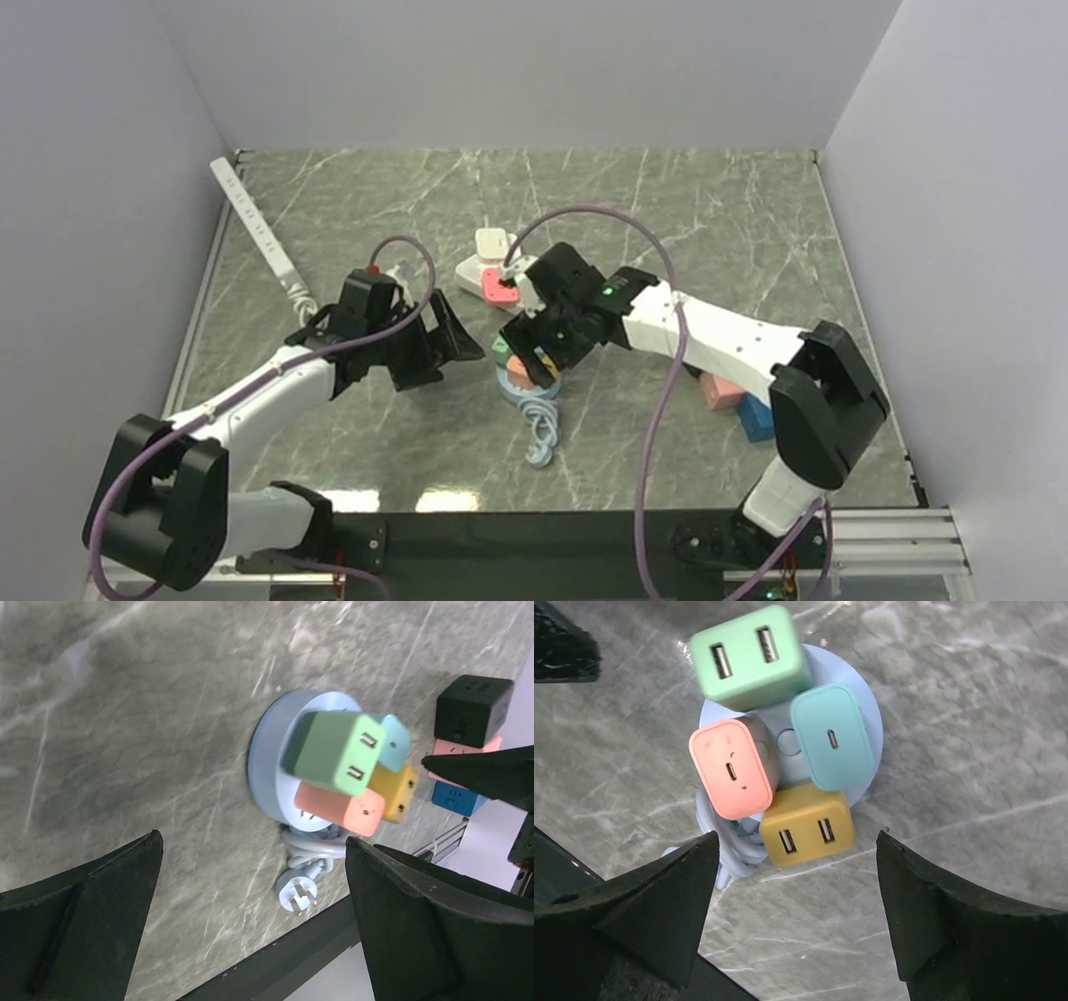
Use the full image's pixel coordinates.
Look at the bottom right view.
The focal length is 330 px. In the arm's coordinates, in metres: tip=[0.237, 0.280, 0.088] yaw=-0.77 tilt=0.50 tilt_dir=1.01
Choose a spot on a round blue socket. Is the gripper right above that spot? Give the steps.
Round blue socket: at (788, 743)
Where the gripper would land: (795, 840)
Offset right in the image: about -0.008 m
Offset up in the image: about 0.037 m
Image right, in the arm's axes = (cos(yaw), sin(yaw)) = (cos(-0.77), sin(-0.77)) = (0.718, -0.696)
Image up, in the arm's axes = (-sin(yaw), cos(yaw)) = (0.696, 0.718)
Move = offset right * image right + offset up * image up = -0.008 * (0.718, -0.696) + 0.037 * (0.696, 0.718) = (0.020, 0.032) m
Target = tip + move = (0.237, 0.280) + (0.020, 0.032) = (0.257, 0.312) m
Distance to move = sqrt(0.020^2 + 0.032^2) = 0.038 m
Lined up (within 0.02 m)? 0.038 >= 0.02, so no
